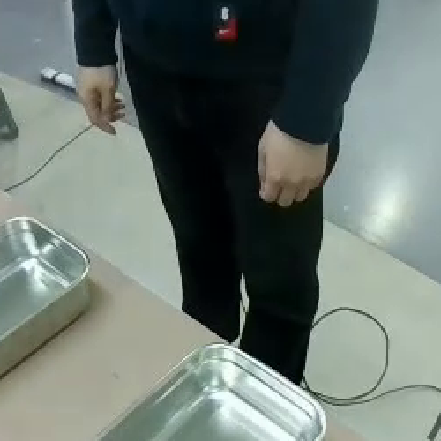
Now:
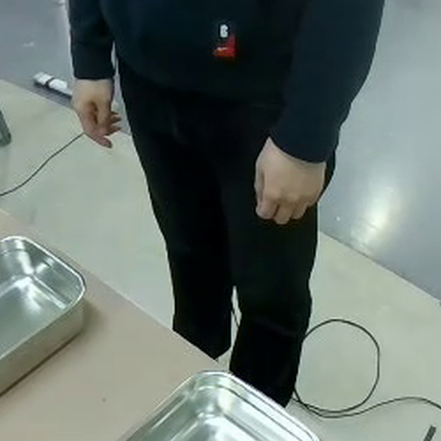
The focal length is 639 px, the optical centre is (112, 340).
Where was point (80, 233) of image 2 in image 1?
[88, 225]
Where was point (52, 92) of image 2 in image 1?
[58, 87]
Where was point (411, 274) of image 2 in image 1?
[419, 262]
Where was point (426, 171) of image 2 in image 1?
[432, 161]
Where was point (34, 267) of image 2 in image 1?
[40, 248]
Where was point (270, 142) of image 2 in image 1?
[272, 124]
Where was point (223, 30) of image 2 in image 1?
[224, 13]
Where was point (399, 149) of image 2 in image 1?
[405, 138]
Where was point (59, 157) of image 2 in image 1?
[66, 151]
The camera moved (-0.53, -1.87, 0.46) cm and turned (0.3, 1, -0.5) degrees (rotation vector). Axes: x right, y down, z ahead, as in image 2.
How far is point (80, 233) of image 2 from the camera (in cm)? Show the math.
Same point in image 1: (88, 225)
Lens distortion: small
With the camera's turn undone = (88, 225) rotated by (-0.3, -1, 0.5) degrees = (78, 228)
Parallax in y = 228 - 233 = -5 px, too small to triangulate
Depth ≈ 208.1 cm
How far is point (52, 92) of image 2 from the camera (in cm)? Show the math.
Same point in image 1: (58, 87)
Lens distortion: too large to triangulate
Depth ≈ 272.3 cm
